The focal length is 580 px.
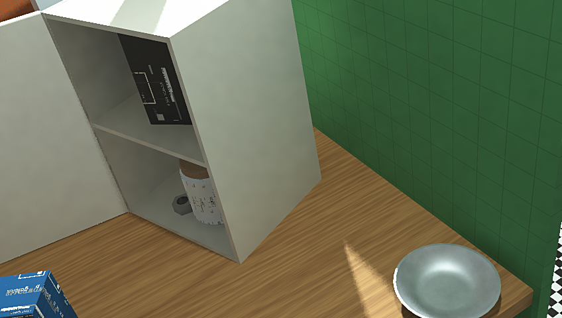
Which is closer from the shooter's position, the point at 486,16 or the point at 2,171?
the point at 486,16

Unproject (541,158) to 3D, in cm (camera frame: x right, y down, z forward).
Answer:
(27.5, -0.1, 61.6)

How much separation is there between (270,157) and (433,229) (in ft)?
0.841

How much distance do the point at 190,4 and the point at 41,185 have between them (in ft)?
1.304

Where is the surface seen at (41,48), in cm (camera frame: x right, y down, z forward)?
(-32.9, -15.1, 80.1)

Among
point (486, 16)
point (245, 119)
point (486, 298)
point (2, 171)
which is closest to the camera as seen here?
point (486, 16)

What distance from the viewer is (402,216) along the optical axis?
870 mm

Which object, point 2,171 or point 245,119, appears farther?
point 2,171

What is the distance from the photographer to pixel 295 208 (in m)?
0.927

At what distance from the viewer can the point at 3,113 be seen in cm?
82.4

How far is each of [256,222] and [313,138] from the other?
0.547 ft

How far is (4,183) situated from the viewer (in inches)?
34.49

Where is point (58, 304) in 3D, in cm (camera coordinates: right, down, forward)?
(-25.8, 16.9, 67.6)

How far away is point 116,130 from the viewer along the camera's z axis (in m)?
0.850

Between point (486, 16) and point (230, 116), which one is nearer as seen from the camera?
point (486, 16)

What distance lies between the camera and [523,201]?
0.671 metres

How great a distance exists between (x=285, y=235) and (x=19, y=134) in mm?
416

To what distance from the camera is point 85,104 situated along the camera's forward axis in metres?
0.864

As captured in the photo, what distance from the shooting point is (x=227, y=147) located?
2.497 ft

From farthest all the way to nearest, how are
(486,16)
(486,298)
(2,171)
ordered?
(2,171), (486,298), (486,16)

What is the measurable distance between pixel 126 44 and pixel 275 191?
0.983 ft

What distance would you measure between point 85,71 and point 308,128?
1.118ft

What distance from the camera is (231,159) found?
2.538ft
